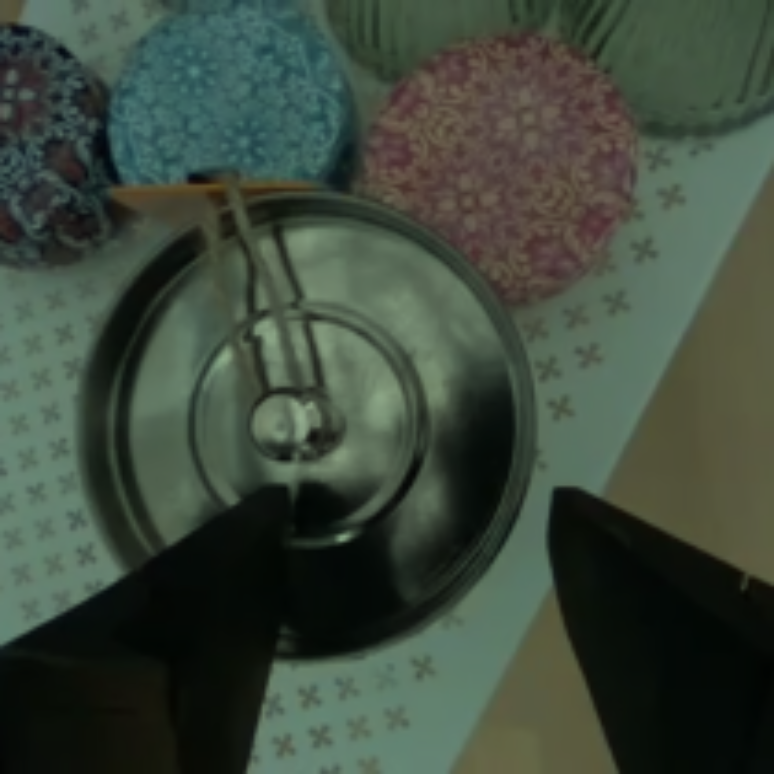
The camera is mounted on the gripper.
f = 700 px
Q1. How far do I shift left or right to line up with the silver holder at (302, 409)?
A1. Left by 1.8 cm.

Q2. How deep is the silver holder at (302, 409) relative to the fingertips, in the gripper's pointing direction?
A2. 0.6 cm.

